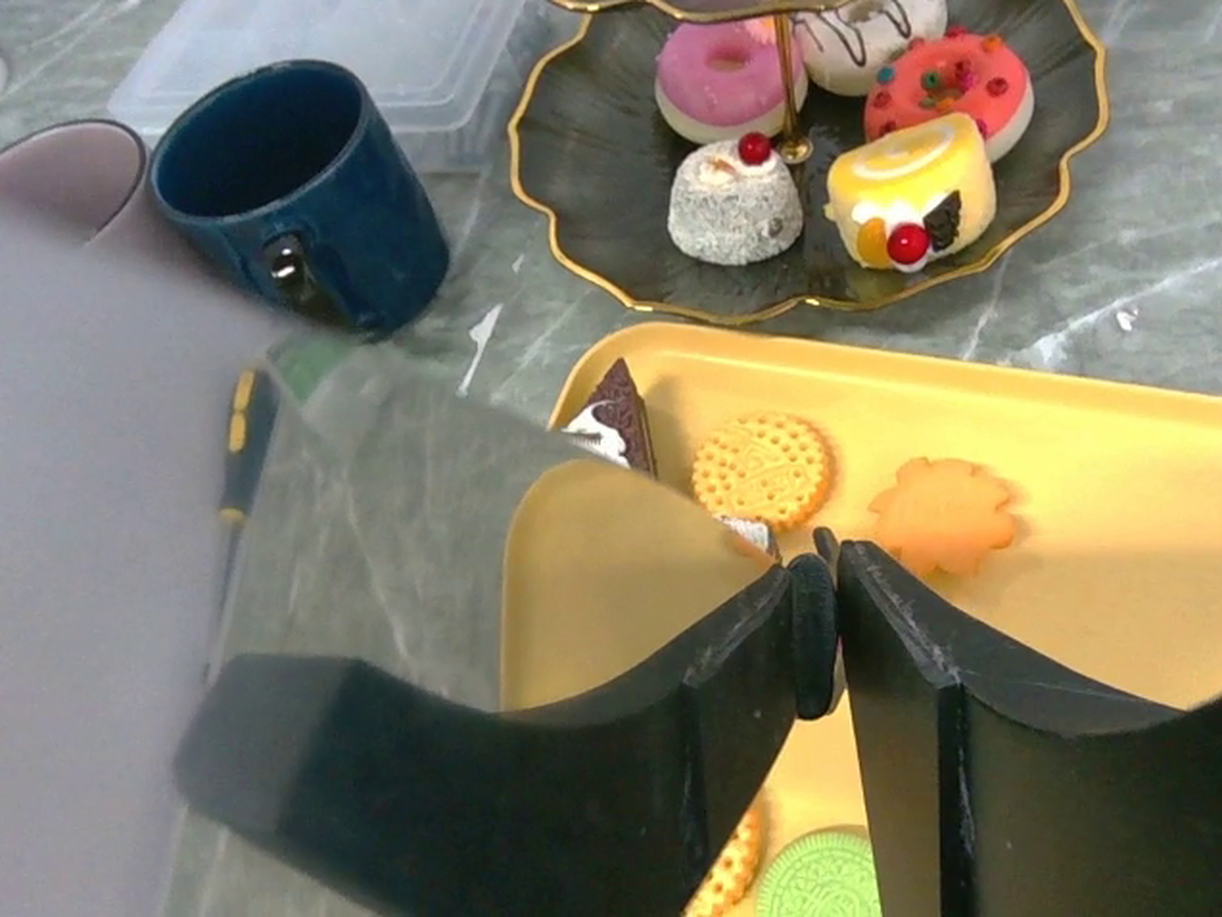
<question>Suppose the frame gets spun around a half turn. Would the mauve mug located at [64, 179] then be to the left or right of the pink donut located at [720, 87]?</question>
<answer>right</answer>
<question>If you scanned the image starting at its left edge, which would you reach last, the pink donut located at [720, 87] or the mauve mug located at [64, 179]?</question>
<answer>the pink donut</answer>
<question>If the wrist turned the camera toward the navy mug located at [290, 116], would it be turning right or left?</question>
<answer>left</answer>
